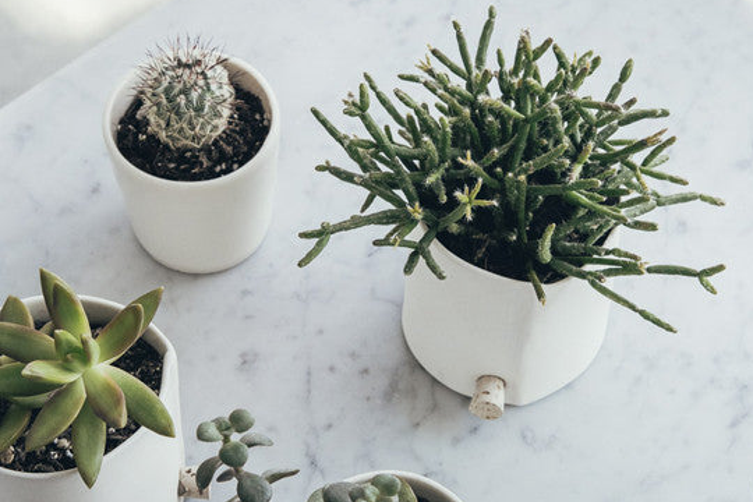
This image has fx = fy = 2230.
Measured along its longest side, the rhipsalis plant at [509, 168] is about 15 centimetres.
